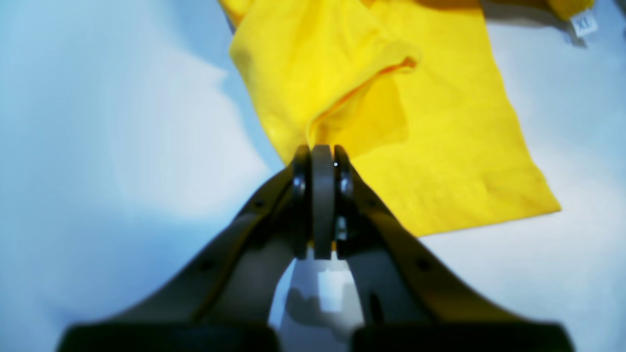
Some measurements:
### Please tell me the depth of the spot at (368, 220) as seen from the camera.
around 79 millimeters

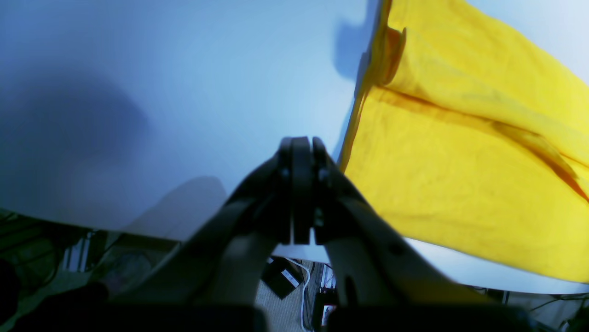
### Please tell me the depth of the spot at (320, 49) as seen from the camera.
around 205 millimeters

